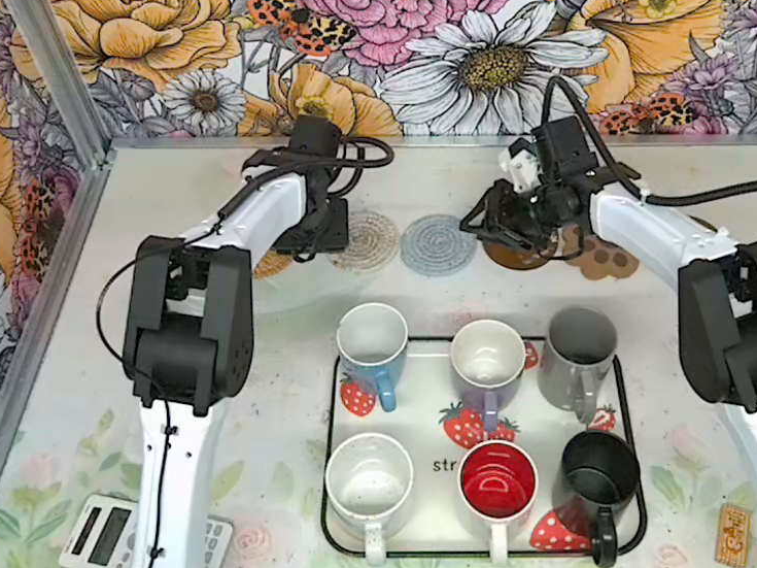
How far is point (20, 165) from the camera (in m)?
1.076
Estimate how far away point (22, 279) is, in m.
1.074
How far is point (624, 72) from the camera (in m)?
1.195
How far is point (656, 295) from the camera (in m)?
1.069
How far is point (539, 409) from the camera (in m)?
0.957
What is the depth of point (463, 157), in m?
1.253
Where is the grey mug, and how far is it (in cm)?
(581, 338), 90.8 cm
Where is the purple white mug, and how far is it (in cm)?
(489, 354), 93.1 cm
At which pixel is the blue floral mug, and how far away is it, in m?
(371, 337), 0.942 m
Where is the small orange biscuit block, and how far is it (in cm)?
(732, 547), 83.1 cm
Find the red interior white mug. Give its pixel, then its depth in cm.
(497, 480), 87.1 cm
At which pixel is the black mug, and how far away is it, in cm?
(601, 469), 88.0 cm
